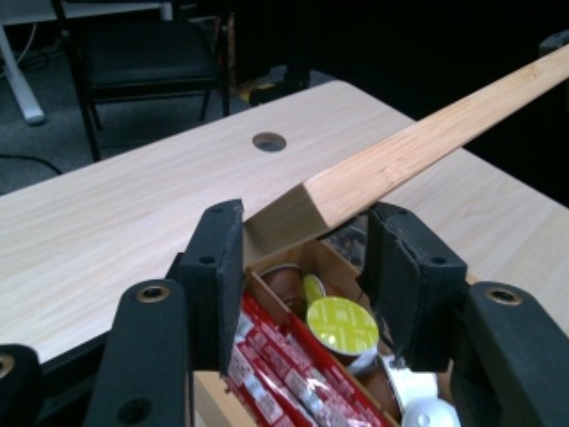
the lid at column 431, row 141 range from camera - 0.1 metres.
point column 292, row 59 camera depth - 1.7 metres.
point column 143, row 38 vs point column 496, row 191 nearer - Point column 496, row 191.
